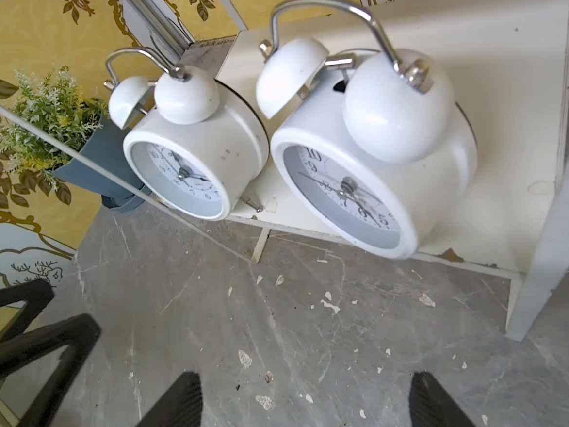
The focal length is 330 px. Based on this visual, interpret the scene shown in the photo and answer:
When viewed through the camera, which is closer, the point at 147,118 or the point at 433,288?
the point at 147,118

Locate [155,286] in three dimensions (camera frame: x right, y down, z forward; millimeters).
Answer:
(-188, 98, 489)

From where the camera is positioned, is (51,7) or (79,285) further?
(51,7)

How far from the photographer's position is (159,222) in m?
0.545

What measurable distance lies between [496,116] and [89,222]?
29.45 inches

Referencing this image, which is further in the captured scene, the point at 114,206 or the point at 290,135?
the point at 114,206

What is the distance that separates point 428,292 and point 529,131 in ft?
0.595

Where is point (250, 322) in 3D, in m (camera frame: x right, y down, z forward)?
(-0.040, 0.120, 0.392)

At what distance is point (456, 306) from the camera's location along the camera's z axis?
0.300 m

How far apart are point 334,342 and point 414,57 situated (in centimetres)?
28.6

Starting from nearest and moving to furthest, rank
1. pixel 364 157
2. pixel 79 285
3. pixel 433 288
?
pixel 364 157, pixel 433 288, pixel 79 285

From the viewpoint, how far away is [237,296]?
416 millimetres

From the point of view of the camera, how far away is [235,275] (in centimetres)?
43.0

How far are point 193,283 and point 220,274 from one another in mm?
44

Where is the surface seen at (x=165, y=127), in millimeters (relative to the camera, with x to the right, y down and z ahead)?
(-66, -45, 185)

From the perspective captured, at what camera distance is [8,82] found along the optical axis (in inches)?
22.96

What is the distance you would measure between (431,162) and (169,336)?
41.3cm

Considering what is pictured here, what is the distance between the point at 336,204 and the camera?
0.574 feet

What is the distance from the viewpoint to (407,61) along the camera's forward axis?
0.110 meters

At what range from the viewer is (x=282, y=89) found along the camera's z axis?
0.430ft

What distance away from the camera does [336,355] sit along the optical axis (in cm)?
33.2

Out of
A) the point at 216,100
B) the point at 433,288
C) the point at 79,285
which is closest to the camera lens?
the point at 216,100

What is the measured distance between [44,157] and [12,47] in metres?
0.227
